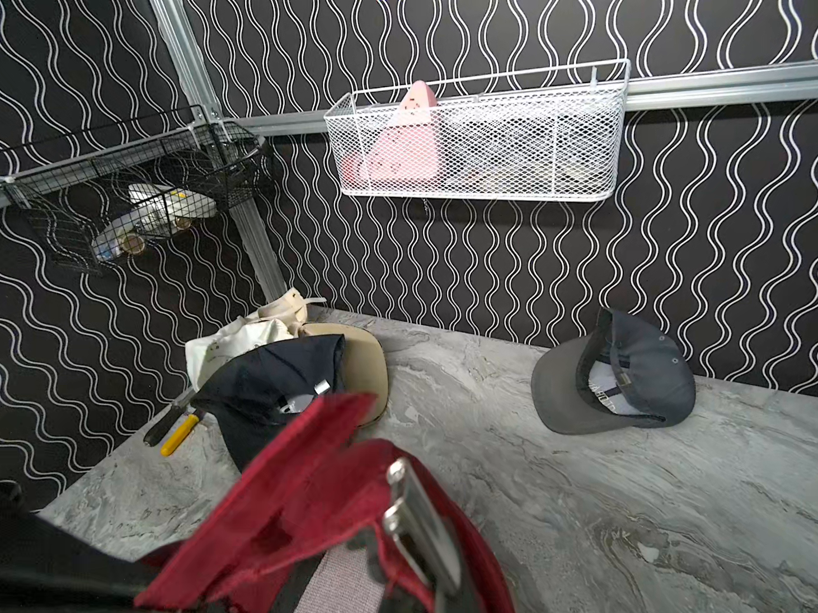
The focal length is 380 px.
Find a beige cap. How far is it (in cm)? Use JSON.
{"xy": [363, 355], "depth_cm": 67.9}
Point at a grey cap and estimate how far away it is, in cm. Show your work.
Position in the image: (613, 378)
Endpoints: (605, 309), (616, 428)
Apparent size = √((616 − 605)² + (428 − 309)²) = 120 px
Real size ≈ 18.7 cm
Distance from the camera = focal length × real size / apparent size = 380 × 18.7 / 120 = 59.2 cm
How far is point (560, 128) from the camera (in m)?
0.450
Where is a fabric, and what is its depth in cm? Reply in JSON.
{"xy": [285, 369], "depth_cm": 58.8}
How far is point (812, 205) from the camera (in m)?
0.468
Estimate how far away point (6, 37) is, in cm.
51.9
